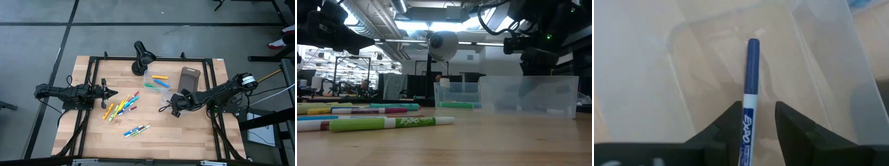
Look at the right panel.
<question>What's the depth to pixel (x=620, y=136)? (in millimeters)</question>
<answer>146 mm</answer>
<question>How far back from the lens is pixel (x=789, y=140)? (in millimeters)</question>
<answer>85 mm</answer>
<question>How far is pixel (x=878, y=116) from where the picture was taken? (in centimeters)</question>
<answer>16.6 cm</answer>
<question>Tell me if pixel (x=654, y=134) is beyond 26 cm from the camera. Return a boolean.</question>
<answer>false</answer>
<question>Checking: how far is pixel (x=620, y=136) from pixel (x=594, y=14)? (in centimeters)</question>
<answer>11.3 cm</answer>
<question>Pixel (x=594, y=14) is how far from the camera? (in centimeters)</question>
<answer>15.4 cm</answer>
